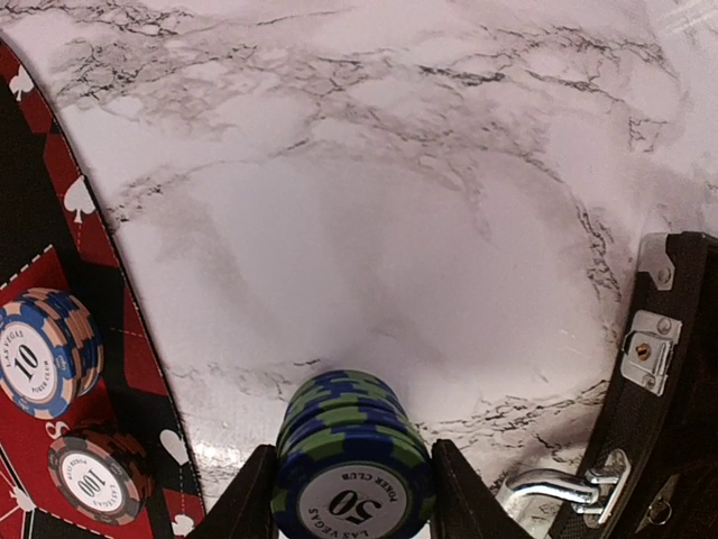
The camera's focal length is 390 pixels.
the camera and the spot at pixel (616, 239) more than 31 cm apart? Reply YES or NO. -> NO
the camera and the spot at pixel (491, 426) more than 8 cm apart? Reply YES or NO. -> YES
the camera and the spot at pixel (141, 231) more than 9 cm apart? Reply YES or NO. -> YES
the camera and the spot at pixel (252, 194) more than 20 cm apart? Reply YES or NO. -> NO
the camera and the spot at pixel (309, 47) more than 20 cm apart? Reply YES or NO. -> NO
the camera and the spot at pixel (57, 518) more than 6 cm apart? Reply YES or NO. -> YES
